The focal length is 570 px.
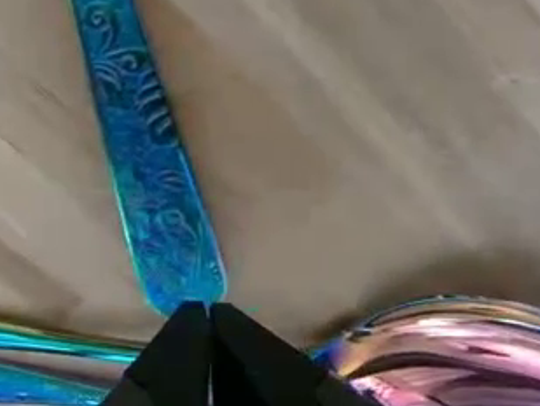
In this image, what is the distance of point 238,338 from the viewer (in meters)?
0.087

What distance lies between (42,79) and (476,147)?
0.282ft

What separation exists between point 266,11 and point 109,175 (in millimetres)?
44

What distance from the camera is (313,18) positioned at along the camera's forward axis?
0.107 m

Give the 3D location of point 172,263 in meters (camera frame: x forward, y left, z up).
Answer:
(0.122, 0.022, -0.013)

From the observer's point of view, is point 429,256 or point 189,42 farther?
point 429,256

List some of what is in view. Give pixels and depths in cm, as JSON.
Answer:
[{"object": "blue utensil handle", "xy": [135, 126], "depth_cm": 10.9}, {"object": "iridescent spoon bowl", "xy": [511, 371], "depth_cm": 13.0}]

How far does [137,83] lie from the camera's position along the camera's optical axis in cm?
10.6

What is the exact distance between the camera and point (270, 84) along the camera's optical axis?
0.112 meters

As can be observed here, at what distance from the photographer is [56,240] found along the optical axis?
0.398 feet

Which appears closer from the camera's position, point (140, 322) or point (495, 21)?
point (495, 21)

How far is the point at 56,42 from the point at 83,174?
27 millimetres

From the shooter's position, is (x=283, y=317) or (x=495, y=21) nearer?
(x=495, y=21)

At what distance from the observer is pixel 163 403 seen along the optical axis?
0.064m

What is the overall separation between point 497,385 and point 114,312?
0.086 metres

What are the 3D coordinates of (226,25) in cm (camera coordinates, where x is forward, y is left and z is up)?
(10.6, 0.8, 3.3)

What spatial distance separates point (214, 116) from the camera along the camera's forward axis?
0.113m

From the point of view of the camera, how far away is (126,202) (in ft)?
0.380
